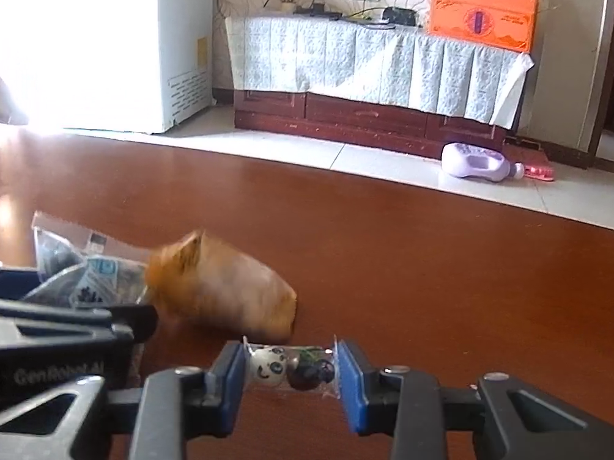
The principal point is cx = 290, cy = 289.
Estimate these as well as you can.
Where would the tan packet be in the camera's coordinate system (x right, y down, z forward)? Give x, y, z in m. Answer: (-0.046, 0.016, 0.225)
Where is the small panda candy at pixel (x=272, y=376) located with respect to the camera? Answer as x, y, z in m, with axes x right, y down, z forward. Answer: (-0.005, 0.040, 0.135)
